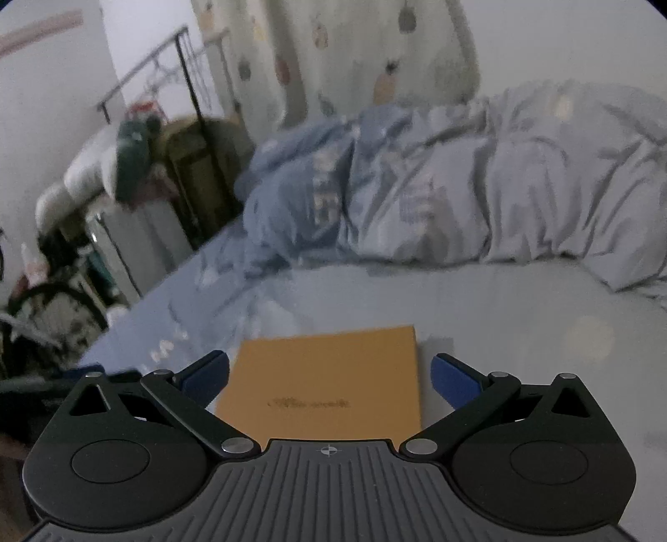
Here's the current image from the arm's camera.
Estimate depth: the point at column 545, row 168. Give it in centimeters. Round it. 49 centimeters
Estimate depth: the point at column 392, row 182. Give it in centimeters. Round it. 66 centimeters
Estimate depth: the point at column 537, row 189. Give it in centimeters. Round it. 50 centimeters
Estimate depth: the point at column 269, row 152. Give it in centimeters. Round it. 106 centimeters
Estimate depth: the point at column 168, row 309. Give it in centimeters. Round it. 75 centimeters
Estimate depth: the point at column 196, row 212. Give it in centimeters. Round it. 132 centimeters
